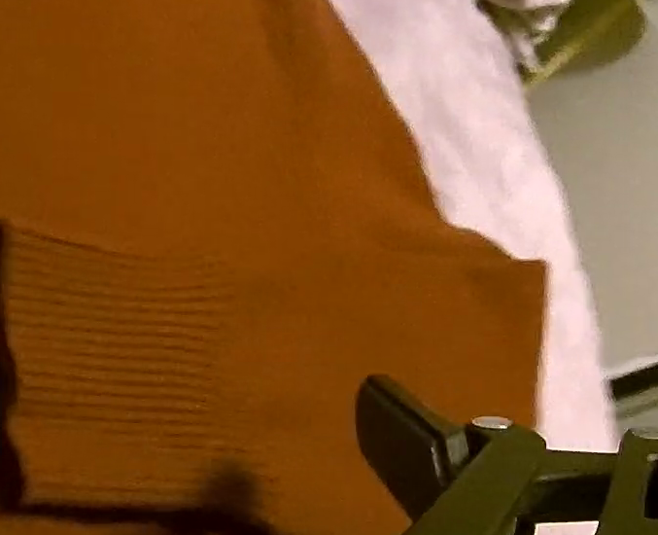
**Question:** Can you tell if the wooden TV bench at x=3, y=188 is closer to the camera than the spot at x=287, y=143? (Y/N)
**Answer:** no wooden TV bench visible

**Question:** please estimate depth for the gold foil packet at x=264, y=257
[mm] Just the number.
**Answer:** not visible

